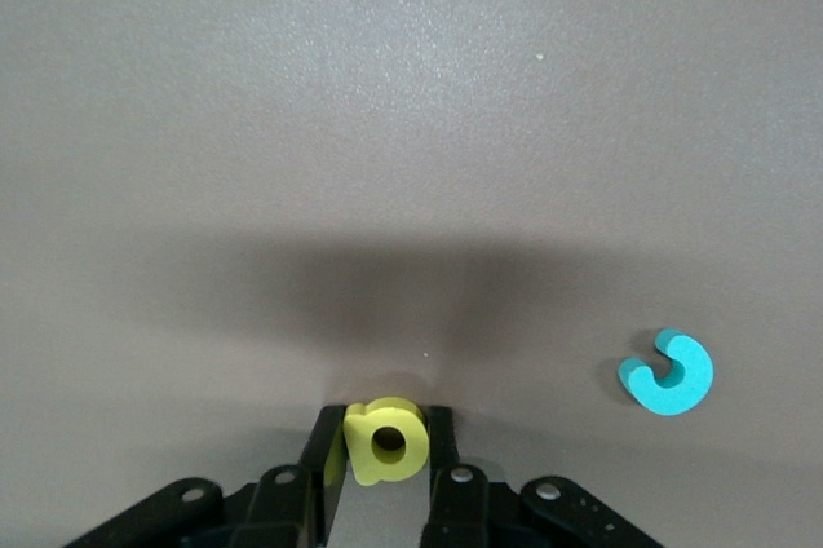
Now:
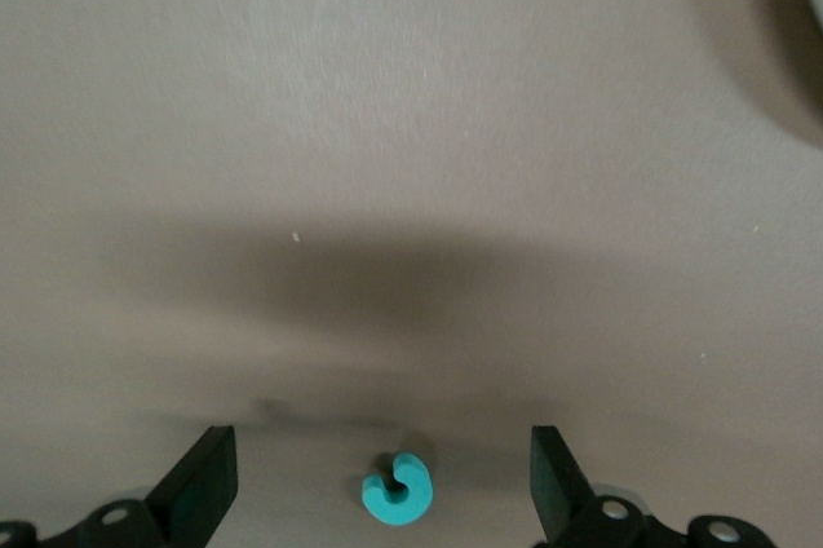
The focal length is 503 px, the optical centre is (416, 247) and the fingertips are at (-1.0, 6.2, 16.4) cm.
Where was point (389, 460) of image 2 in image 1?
[650, 338]
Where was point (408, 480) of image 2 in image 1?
[682, 357]
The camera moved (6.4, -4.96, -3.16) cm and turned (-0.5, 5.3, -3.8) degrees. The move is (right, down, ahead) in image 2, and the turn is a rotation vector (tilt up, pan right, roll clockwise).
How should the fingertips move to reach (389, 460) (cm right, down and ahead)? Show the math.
Match in image 1: (650, 338)
Lens distortion: small
Without the rotation = (650, 338) rotated by (0.5, -5.3, 3.8) degrees = (589, 343)
Disparity in x = 589 − 389 = 200 px
Pixels from centre = 589 − 416 = 173 px
Depth = (focal length × move right − pixels from centre × move ahead) / disparity = (503 × 6.4 − 173 × (-3.16)) / 200 = (3219.2 − (-546.68)) / 200 = 3765.88 / 200 = 18.8 cm
Right of the camera = (x − centre x) × depth / focal length = (389 − 416) × 18.8 / 503 = -1.0 cm
Down from the camera = (y − centre y) × depth / focal length = (460 − 247) × 18.8 / 503 = 8.0 cm
Offset = (right, down, depth) − fingertips = (-1.0, 8.0, 18.8) − (-1.0, 6.2, 16.4) = (0.0, 1.8, 2.4) cm
Between the fingers? no
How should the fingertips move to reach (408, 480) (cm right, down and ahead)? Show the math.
Match in image 1: (682, 357)
Lens distortion: small
Without the rotation = (682, 357) rotated by (0.5, -5.3, 3.8) degrees = (617, 363)
Disparity in x = 617 − 408 = 209 px
Pixels from centre = 617 − 416 = 201 px
Depth = (focal length × move right − pixels from centre × move ahead) / disparity = (503 × 6.4 − 201 × (-3.16)) / 209 = (3219.2 − (-635.16)) / 209 = 3854.36 / 209 = 18.4 cm
Right of the camera = (x − centre x) × depth / focal length = (408 − 416) × 18.4 / 503 = -0.3 cm
Down from the camera = (y − centre y) × depth / focal length = (480 − 247) × 18.4 / 503 = 8.5 cm
Offset = (right, down, depth) − fingertips = (-0.3, 8.5, 18.4) − (-1.0, 6.2, 16.4) = (0.7, 2.3, 2.0) cm
Between the fingers? no
